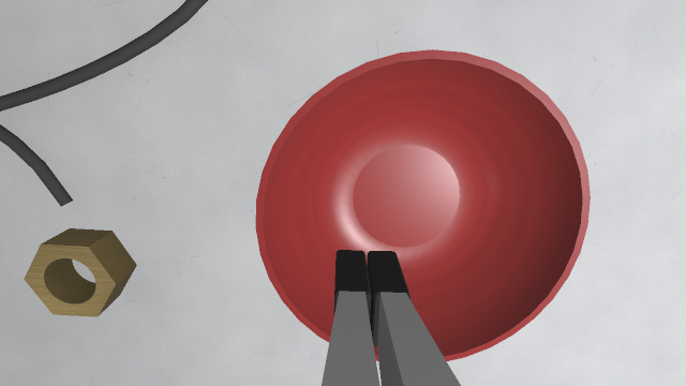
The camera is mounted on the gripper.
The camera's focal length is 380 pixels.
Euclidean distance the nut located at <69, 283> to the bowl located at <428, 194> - 0.19m.
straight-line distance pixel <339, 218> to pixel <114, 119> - 0.12m.
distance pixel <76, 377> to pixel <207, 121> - 0.18m.
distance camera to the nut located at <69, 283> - 0.20m.
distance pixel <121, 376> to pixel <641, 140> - 0.31m.
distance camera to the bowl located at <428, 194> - 0.19m.
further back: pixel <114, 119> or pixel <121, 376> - Pixel <121, 376>.
